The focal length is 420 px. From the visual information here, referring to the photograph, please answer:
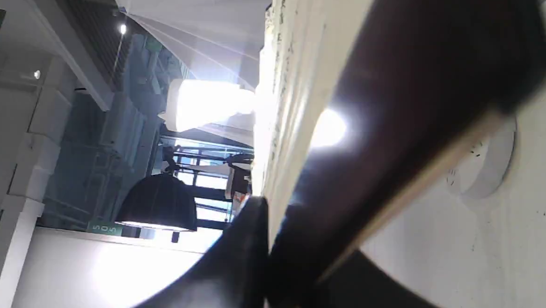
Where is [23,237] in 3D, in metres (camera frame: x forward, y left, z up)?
(4.033, 2.271, -0.753)

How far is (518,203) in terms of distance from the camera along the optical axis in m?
0.466

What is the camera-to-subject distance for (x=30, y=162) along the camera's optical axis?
13.291 feet

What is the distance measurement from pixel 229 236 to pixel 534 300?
0.445m

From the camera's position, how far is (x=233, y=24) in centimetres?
198.8

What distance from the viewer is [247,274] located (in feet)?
0.254

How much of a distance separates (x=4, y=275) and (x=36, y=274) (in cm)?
38.8

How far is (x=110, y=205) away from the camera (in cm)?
534.6

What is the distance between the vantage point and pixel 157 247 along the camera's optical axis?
454.5cm

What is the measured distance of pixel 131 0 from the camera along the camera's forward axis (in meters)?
1.951

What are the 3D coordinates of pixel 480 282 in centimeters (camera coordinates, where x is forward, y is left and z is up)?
(51.9, -24.8, -15.3)

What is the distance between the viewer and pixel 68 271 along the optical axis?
423.0 centimetres

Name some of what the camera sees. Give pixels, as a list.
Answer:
- guard (401,123)

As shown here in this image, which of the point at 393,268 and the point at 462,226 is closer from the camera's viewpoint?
the point at 462,226

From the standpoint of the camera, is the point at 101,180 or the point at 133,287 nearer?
the point at 133,287

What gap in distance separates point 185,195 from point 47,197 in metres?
1.542

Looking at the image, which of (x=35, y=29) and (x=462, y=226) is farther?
(x=35, y=29)

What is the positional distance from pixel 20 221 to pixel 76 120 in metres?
1.396
